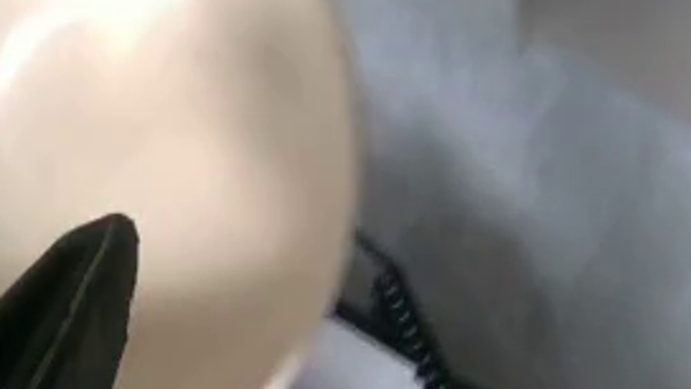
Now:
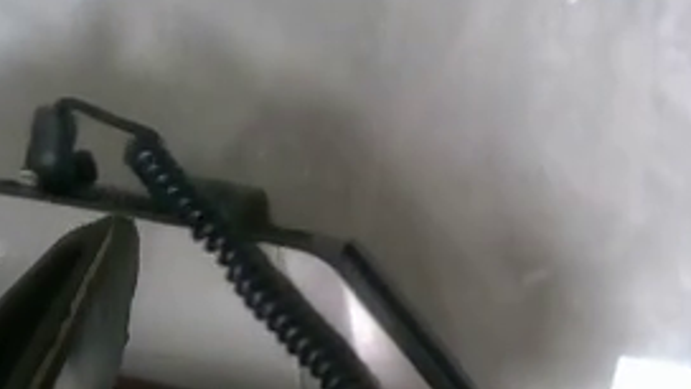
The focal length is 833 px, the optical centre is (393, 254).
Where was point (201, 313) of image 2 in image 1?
out of view
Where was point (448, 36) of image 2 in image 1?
[635, 255]
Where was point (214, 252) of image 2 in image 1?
out of view
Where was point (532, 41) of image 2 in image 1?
out of view
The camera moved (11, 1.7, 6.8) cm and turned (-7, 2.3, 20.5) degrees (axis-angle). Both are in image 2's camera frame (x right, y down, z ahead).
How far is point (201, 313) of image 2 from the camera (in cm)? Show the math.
In image 1: out of view, so can't triangulate
Depth ≈ 44.6 cm
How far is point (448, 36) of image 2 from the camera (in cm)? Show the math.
In image 1: (635, 255)
Lens distortion: small
Corrected for the turn = (635, 255) rotated by (7, -2.3, -20.5) degrees = (570, 76)
Parallax in x = 570 - 448 = 122 px
Pixels from centre = 570 - 393 = 177 px
Depth = (focal length × move right - pixels from centre × move ahead) / parallax = (833 × 11 - 177 × 6.8) / 122 = (9163 - 1203.6) / 122 = 7959.4 / 122 = 65.2 cm
